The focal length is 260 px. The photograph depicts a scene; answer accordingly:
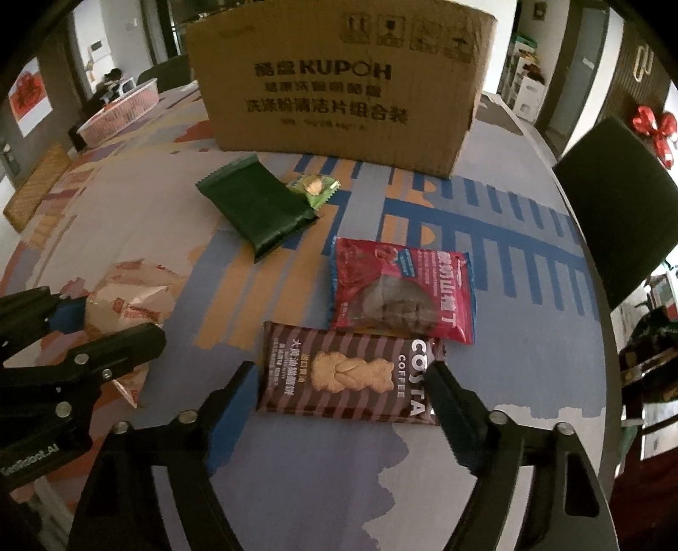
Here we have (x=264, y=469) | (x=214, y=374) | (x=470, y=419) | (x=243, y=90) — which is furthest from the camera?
(x=243, y=90)

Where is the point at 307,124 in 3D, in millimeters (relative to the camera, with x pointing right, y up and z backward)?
(-29, 137, -182)

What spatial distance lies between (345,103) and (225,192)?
10.9 centimetres

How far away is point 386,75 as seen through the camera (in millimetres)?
128

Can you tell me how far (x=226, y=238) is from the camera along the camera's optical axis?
6.56 inches

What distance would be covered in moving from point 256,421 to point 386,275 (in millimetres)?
99

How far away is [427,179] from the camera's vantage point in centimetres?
19.6

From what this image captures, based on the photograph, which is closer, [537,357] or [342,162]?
[537,357]

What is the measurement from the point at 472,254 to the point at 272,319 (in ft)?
0.44

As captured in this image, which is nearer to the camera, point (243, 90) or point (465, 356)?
point (465, 356)

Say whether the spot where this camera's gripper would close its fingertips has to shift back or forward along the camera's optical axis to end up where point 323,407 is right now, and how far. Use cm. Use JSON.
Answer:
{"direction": "back", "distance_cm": 2.1}

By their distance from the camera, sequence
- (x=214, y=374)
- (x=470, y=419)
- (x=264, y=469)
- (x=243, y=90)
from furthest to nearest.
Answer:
(x=243, y=90) → (x=214, y=374) → (x=264, y=469) → (x=470, y=419)

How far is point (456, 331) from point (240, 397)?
103mm

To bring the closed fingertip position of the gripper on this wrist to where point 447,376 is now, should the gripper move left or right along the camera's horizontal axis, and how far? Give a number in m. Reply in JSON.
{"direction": "right", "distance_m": 0.040}

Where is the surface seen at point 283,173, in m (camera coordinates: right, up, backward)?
(-0.050, 0.099, -0.200)

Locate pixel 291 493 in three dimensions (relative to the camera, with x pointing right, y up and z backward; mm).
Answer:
(-24, -95, -95)

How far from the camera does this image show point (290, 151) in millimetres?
212

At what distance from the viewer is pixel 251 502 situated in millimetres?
91

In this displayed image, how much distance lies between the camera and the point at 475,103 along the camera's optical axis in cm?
12.7

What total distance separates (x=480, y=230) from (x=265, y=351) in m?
0.16

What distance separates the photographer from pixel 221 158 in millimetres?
220

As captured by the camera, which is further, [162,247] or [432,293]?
[162,247]

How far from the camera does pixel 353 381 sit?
0.11 m

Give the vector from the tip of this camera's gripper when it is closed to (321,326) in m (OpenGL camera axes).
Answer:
(-0.012, 0.018, -0.007)

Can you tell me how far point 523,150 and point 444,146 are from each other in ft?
0.64

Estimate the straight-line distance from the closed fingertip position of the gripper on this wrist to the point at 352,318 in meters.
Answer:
0.02

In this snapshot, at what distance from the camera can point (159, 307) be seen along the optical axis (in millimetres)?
99
